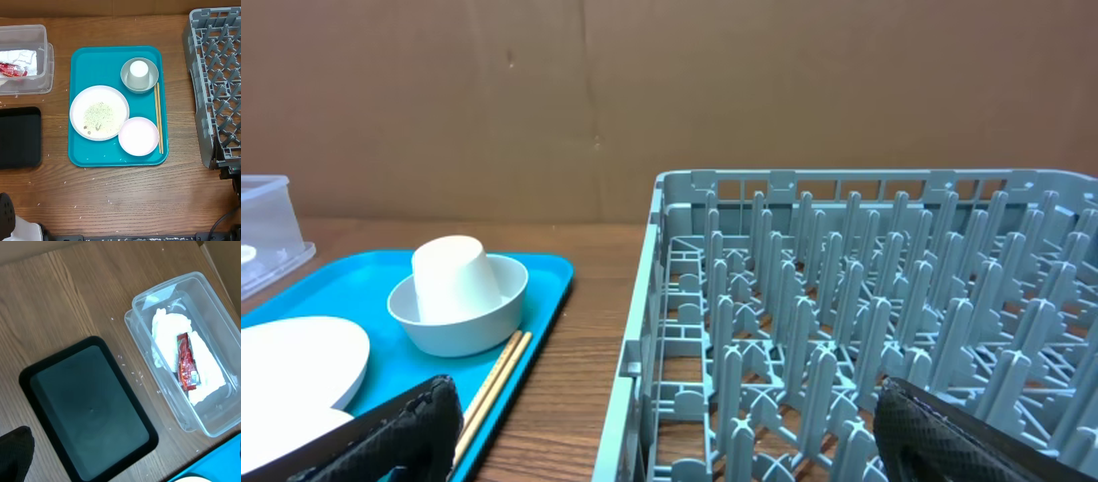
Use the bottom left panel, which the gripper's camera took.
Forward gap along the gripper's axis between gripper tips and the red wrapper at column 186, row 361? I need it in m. 0.380 m
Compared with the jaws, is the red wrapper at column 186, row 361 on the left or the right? right
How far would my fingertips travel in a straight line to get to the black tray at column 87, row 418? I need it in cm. 39.0 cm
